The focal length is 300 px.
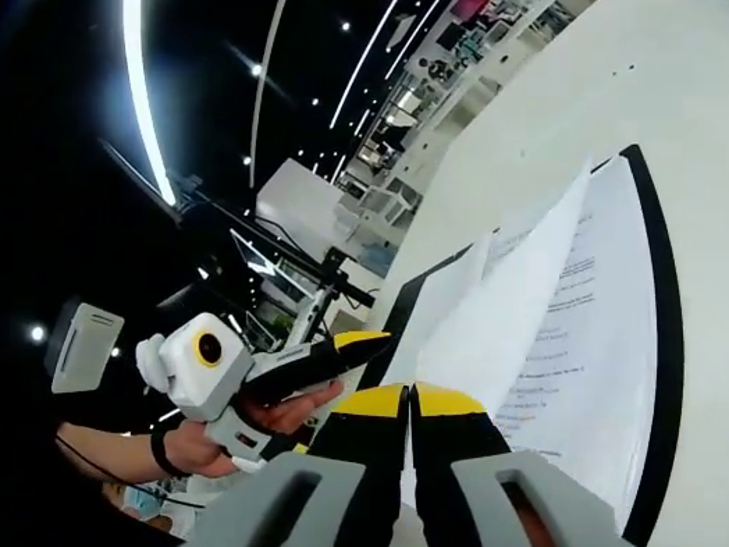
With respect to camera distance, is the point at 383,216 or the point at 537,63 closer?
the point at 537,63

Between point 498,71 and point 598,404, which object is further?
point 498,71

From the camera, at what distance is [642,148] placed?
14.7 cm

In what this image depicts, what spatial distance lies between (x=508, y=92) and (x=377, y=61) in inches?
228.24

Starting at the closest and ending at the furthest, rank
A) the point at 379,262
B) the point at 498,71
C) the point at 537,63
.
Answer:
the point at 537,63 < the point at 498,71 < the point at 379,262

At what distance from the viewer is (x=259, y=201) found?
460.3 cm

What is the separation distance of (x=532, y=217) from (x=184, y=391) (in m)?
0.353

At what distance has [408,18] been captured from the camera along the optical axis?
443.1 centimetres

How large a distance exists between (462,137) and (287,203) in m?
4.123

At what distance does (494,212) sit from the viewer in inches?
15.04

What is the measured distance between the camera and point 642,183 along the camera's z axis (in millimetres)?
141

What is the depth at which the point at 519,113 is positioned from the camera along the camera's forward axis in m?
0.494

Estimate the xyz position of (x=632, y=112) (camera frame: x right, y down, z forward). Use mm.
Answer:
(266, -164, 168)

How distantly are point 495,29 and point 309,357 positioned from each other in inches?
172.36

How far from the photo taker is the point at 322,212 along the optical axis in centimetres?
468.8

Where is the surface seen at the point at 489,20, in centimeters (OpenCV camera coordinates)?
(166.0, -368.9, 277.6)

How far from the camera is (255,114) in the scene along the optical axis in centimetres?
318.7

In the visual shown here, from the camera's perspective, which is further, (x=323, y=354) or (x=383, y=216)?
(x=383, y=216)

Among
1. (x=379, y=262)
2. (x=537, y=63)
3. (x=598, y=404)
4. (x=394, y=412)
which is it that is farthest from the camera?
(x=379, y=262)

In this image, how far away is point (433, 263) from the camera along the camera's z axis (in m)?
0.504

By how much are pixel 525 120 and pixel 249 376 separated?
0.597 meters

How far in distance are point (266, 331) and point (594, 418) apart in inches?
62.19

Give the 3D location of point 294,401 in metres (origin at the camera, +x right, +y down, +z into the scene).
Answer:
(-0.064, 0.112, 0.236)
